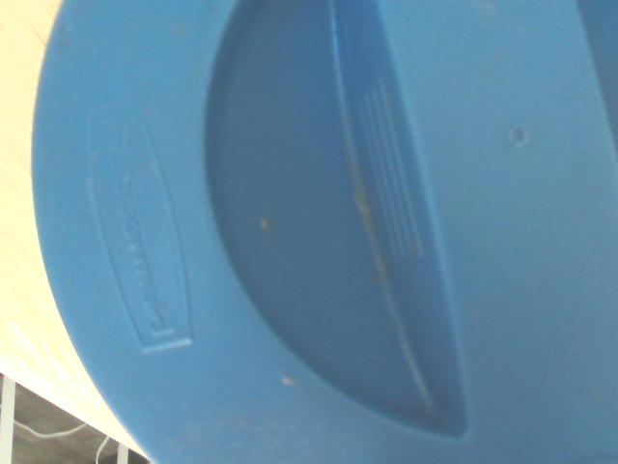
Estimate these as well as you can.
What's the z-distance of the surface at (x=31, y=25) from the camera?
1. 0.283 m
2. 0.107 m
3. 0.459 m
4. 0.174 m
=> 1
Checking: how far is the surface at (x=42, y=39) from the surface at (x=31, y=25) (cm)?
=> 0.8 cm
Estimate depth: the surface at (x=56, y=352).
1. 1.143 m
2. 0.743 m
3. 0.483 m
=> 3
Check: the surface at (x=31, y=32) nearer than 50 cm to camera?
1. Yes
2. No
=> 1
